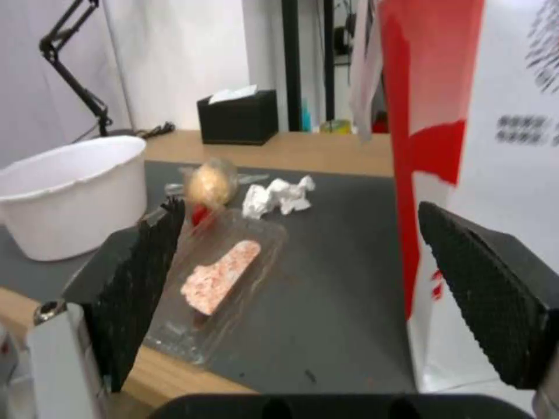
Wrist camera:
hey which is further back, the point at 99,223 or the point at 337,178 the point at 337,178
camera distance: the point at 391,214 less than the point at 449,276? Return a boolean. false
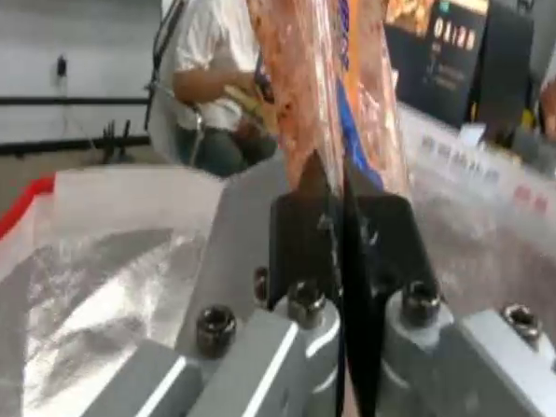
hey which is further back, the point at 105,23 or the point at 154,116 the point at 105,23
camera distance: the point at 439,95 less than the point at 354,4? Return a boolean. false
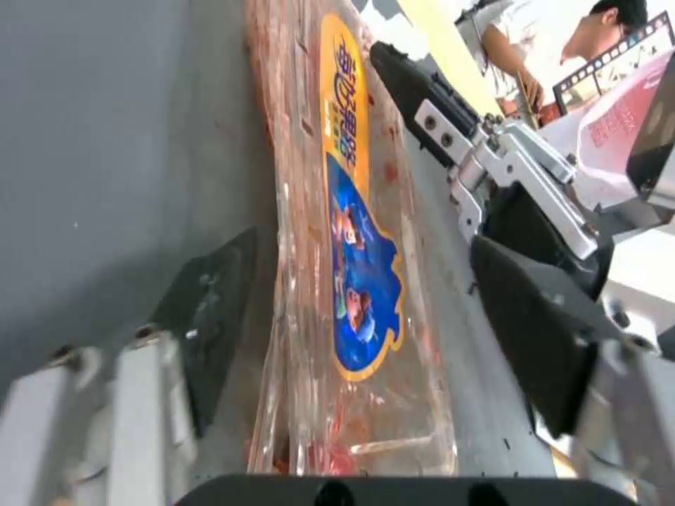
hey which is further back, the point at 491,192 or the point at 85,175 the point at 491,192
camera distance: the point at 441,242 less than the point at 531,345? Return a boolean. false
